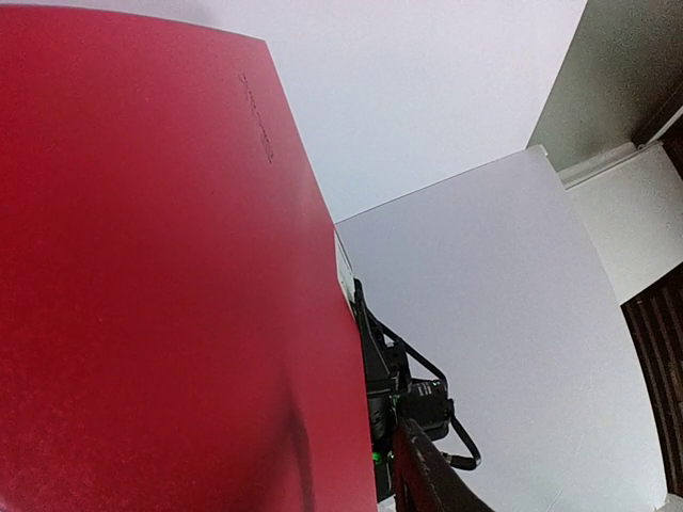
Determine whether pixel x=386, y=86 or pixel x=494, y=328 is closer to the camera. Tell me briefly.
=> Closer: pixel x=386, y=86
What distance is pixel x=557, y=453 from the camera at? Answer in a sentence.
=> Pixel x=557, y=453 sits about 24.3 inches away.
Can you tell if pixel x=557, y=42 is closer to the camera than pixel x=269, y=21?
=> nope
